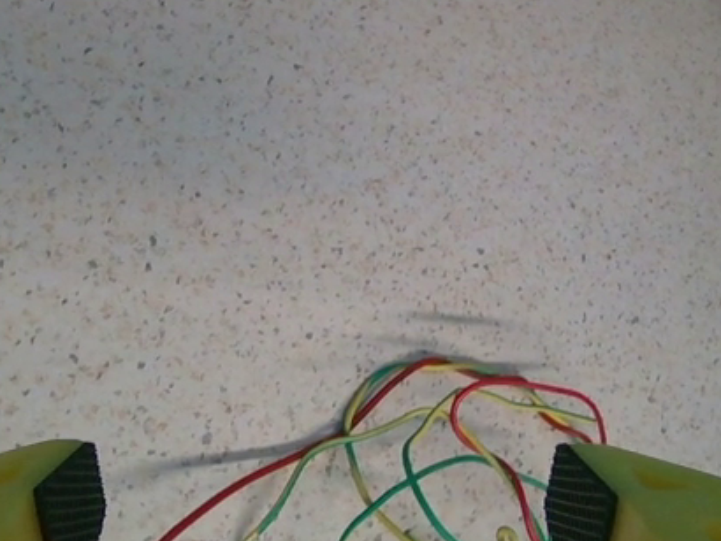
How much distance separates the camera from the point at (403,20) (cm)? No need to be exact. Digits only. 38
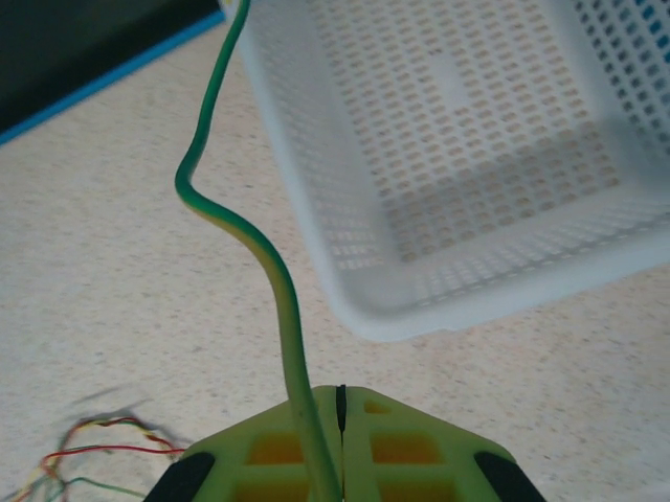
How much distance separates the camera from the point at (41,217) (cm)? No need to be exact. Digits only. 43
